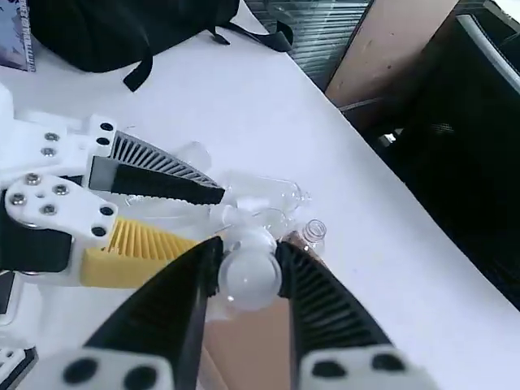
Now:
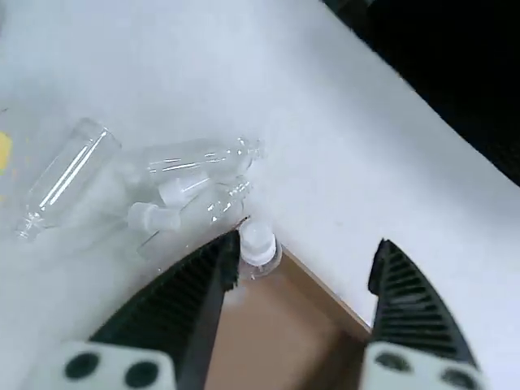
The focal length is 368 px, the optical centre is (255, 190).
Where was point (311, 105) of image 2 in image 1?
[350, 183]
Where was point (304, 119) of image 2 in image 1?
[344, 189]
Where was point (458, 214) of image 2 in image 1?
[449, 291]
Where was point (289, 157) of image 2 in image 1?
[329, 210]
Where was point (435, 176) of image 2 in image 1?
[434, 259]
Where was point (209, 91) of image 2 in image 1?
[281, 151]
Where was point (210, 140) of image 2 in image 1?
[276, 181]
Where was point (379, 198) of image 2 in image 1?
[391, 260]
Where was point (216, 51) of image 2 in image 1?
[291, 130]
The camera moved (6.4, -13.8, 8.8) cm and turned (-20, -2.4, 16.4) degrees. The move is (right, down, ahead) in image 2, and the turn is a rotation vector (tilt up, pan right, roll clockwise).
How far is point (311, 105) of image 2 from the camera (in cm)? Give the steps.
Same point in image 1: (350, 183)
Lens distortion: small
Corrected for the turn = (350, 183) rotated by (20, 2.4, -16.4) degrees = (349, 16)
Shift in y = 16 - 105 = -89 px
Pixels from centre = 16 - 190 = -174 px
Depth = (focal length * move down - pixels from centre * move ahead) / shift = (368 * (-13.8) - (-174) * 8.8) / (-89) = (-5078.4 - (-1531.2)) / (-89) = -3547.2 / (-89) = 39.9 cm
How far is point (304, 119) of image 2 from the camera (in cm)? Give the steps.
Same point in image 1: (344, 189)
Lens distortion: small
Corrected for the turn = (344, 189) rotated by (20, 2.4, -16.4) degrees = (344, 25)
Shift in y = 25 - 119 = -94 px
Pixels from centre = 25 - 190 = -165 px
Depth = (focal length * move down - pixels from centre * move ahead) / shift = (368 * (-13.8) - (-165) * 8.8) / (-94) = (-5078.4 - (-1452)) / (-94) = -3626.4 / (-94) = 38.6 cm
